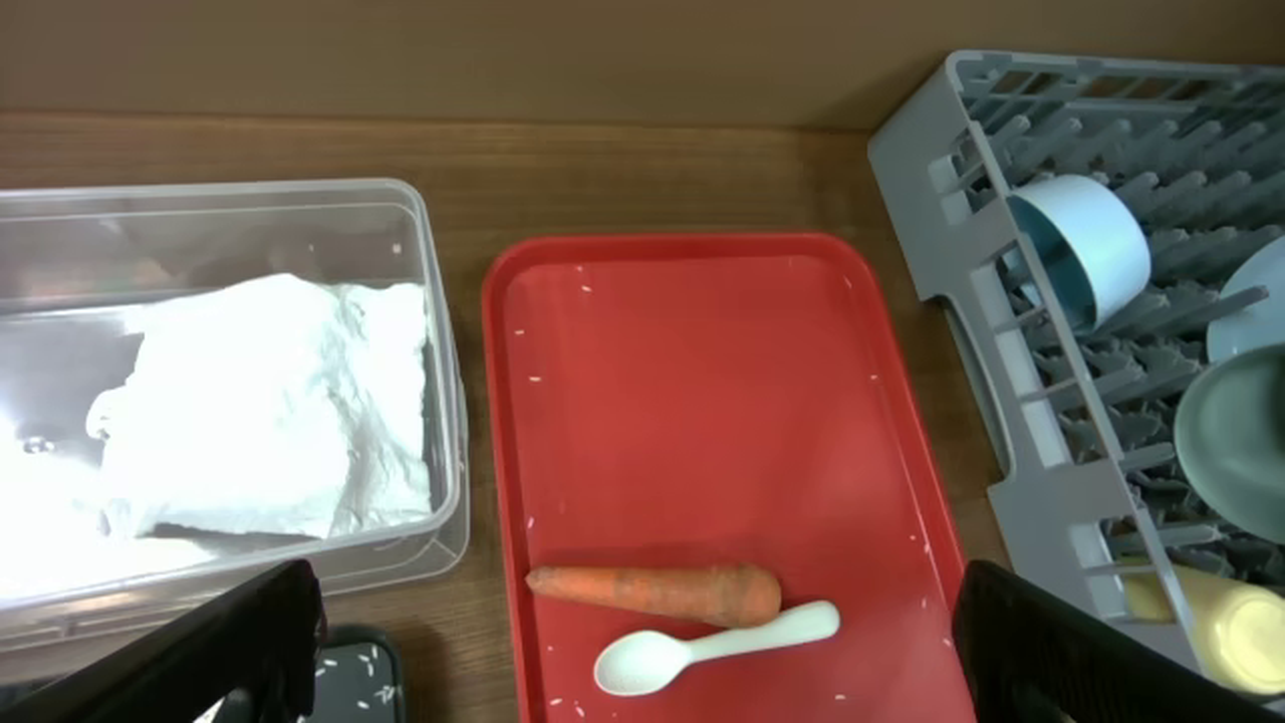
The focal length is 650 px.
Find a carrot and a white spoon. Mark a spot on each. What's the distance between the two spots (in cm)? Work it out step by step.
Carrot: pixel (719, 595), depth ≈ 36.9 cm
White spoon: pixel (645, 659), depth ≈ 37.0 cm
Gap in the image plane ≈ 5.6 cm
Depth gap = 37.0 - 36.9 = 0.1 cm
Total distance = √(gap in the image plane² + depth gap²) = √(5.6² + 0.1²) = 5.6 cm
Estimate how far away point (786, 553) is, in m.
0.423
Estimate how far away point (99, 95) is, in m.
0.419
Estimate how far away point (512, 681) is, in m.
0.363
